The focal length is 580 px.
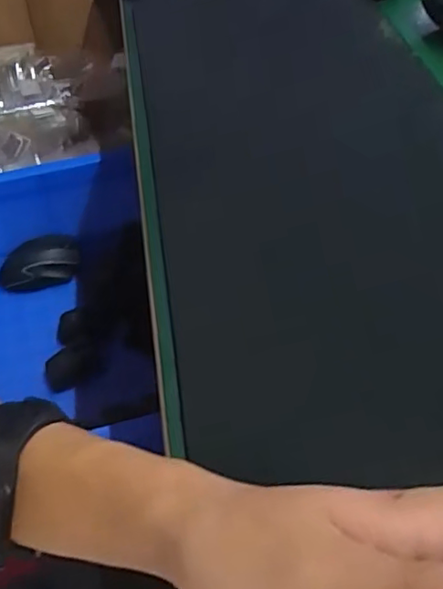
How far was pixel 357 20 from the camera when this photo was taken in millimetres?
663

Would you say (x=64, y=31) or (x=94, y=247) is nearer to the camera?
(x=94, y=247)

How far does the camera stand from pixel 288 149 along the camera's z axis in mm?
647

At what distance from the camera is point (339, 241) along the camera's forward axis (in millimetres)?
722

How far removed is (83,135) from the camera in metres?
1.007

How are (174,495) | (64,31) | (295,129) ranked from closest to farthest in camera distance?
(174,495) < (295,129) < (64,31)

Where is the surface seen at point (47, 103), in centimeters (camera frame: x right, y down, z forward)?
(-34.4, -38.0, 107.2)

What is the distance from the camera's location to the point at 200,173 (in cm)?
66.0

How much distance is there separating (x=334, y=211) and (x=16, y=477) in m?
0.512

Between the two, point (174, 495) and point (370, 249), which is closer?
point (174, 495)

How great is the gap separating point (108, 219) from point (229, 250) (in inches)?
7.72

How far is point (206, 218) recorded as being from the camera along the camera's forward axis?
0.699 meters

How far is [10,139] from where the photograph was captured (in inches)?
36.15

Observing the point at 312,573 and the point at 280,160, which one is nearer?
the point at 312,573

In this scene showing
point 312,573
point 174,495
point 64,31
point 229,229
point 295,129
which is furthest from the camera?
point 64,31

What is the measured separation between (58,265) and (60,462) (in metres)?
0.537

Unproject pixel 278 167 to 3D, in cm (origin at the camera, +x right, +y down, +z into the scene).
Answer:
(6.4, -15.1, 66.2)

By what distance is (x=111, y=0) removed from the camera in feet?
3.266

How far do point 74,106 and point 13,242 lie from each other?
385 mm

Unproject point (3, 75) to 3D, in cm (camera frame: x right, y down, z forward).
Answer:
(-45.1, -45.4, 110.2)

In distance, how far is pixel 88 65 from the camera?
107.2 centimetres

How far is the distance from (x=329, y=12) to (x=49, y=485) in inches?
24.55

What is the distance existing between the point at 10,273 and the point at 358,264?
449mm
